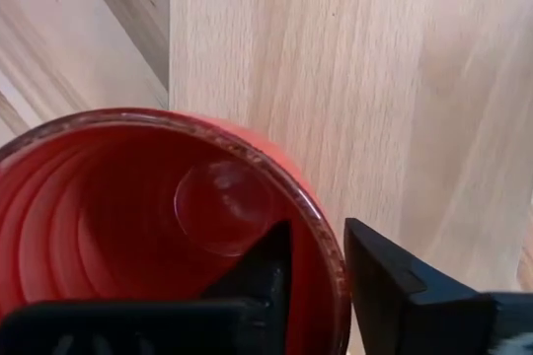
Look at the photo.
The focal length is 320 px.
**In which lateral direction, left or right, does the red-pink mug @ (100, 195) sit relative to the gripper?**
My answer: left.

